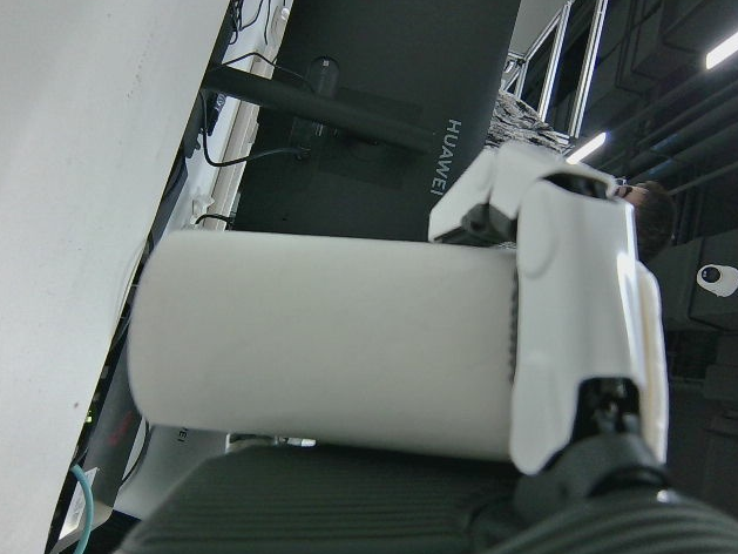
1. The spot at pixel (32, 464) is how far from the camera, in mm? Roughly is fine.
It's roughly 409 mm from the lens.
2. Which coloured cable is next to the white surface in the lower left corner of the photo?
A teal cable is next to the white surface in the lower left corner.
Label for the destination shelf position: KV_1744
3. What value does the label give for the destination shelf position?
The label gives the destination shelf position as KV_1744.
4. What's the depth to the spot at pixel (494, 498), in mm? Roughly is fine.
About 101 mm.
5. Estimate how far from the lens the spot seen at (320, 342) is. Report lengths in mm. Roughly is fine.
108 mm.
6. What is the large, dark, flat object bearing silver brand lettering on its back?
A Huawei monitor
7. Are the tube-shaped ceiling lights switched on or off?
The ceiling lights are switched on.
